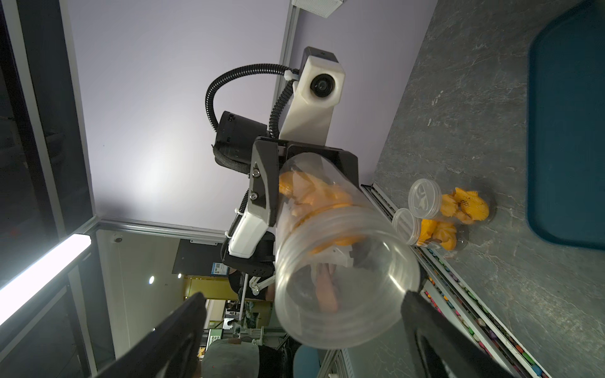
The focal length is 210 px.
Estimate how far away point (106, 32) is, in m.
0.552
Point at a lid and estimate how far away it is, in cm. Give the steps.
Position in the image: (423, 198)
Edge pixels: (425, 178), (425, 218)
Span in the image = 218 - 178 = 40 px
Actual span ≈ 6.4 cm
Depth = focal length * actual span / span in the image = 210 * 6.4 / 40 = 33.6 cm
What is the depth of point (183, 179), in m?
0.713
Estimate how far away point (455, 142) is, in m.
0.453
